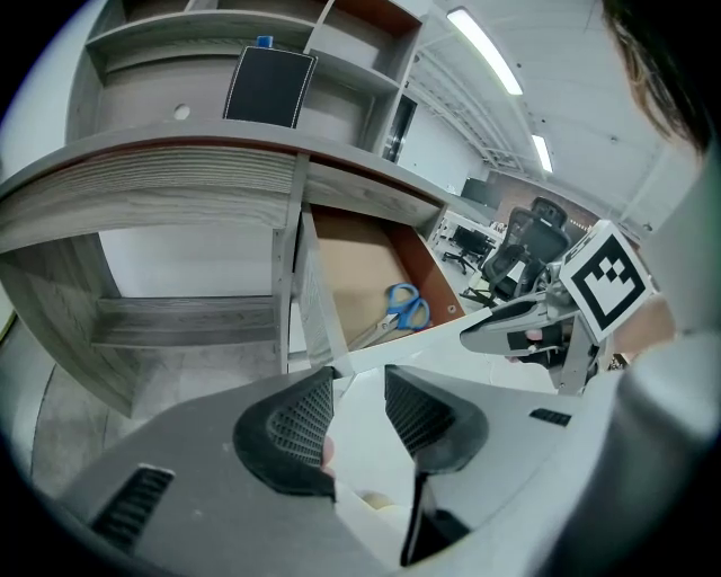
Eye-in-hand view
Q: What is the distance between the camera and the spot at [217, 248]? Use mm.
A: 361 mm
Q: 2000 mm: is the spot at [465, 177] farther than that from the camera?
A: yep
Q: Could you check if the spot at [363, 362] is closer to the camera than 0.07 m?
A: nope
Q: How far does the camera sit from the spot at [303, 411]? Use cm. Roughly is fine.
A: 7 cm
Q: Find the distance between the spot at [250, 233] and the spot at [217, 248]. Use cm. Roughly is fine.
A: 10 cm
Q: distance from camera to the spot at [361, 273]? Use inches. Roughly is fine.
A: 9 in
